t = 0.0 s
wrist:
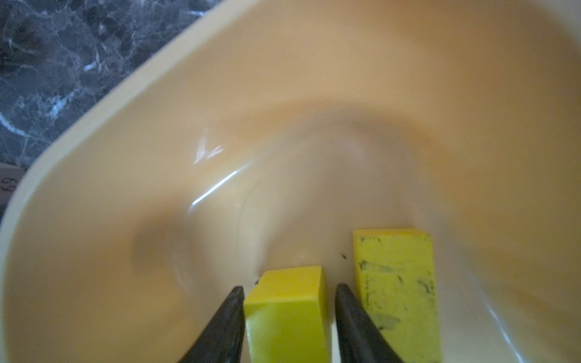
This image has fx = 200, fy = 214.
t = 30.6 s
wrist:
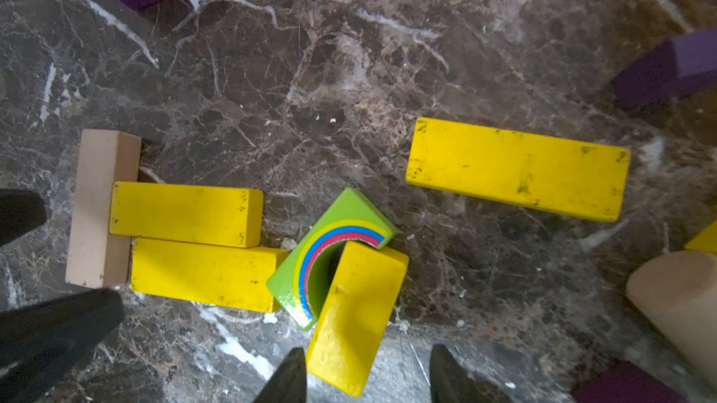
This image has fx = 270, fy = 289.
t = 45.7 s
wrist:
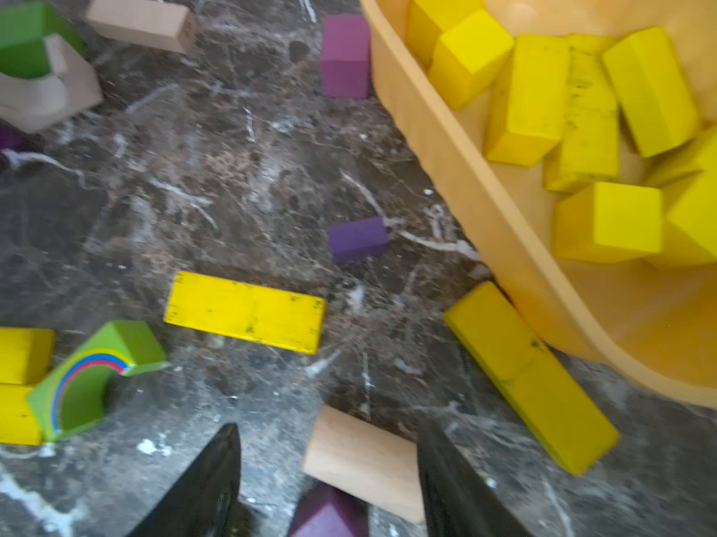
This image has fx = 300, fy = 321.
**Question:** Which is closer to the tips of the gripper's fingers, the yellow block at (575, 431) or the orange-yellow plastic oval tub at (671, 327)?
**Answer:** yellow block

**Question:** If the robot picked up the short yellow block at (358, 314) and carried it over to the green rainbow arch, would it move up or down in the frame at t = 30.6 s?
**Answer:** up

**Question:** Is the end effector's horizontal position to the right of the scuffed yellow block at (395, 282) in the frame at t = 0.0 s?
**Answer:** No.

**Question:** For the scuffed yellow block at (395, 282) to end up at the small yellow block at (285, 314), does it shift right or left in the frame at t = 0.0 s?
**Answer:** left

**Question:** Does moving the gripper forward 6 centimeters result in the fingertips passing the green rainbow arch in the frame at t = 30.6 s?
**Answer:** Yes.

